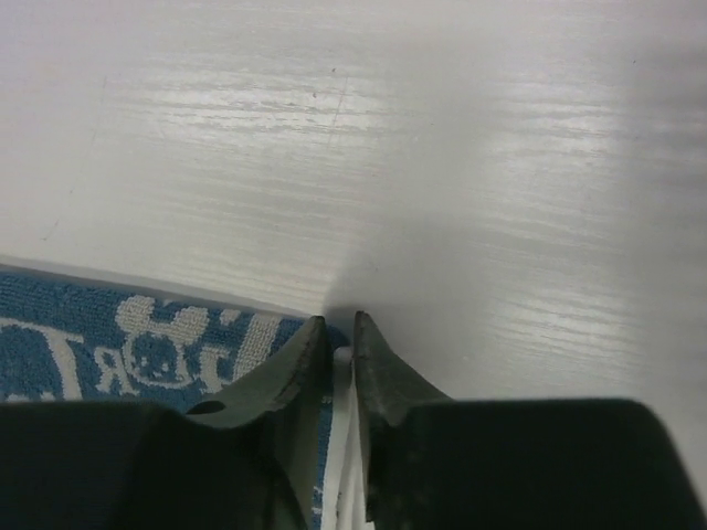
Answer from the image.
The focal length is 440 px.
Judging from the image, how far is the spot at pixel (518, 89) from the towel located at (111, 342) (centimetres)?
About 16.4 cm, straight-line.
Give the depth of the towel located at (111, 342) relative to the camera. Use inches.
About 6.4 in from the camera.
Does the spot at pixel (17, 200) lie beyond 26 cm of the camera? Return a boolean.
false
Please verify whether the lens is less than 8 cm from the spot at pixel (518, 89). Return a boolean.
false
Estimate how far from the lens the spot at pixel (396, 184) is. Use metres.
It's about 0.136 m away.
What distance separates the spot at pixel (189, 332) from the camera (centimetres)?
Depth: 15.9 cm.
